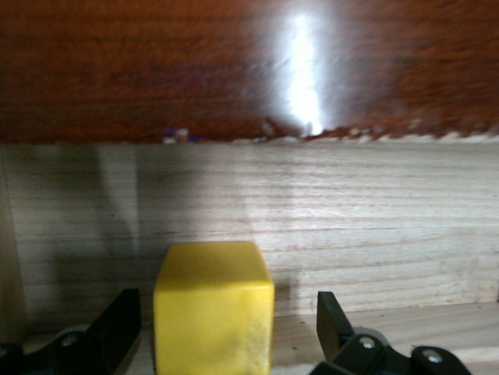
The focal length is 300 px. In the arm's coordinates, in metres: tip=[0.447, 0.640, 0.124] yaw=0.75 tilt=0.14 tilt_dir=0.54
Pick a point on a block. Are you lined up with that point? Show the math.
Block: pixel (214, 289)
Spot straight below the gripper: (231, 298)
Error right in the image: about -0.009 m
Error up in the image: about 0.025 m
Image right, in the arm's axes = (cos(yaw), sin(yaw)) = (cos(0.75), sin(0.75)) = (0.732, 0.682)
Image up, in the arm's axes = (-sin(yaw), cos(yaw)) = (-0.682, 0.732)
Move = error right * image right + error up * image up = -0.009 * (0.732, 0.682) + 0.025 * (-0.682, 0.732) = (-0.024, 0.012) m
Goal = tip + move = (0.447, 0.640) + (-0.024, 0.012) = (0.423, 0.652) m
Distance to move = sqrt((-0.024)^2 + 0.012^2) = 0.027 m
Lined up (within 0.02 m)? 0.027 >= 0.02, so no
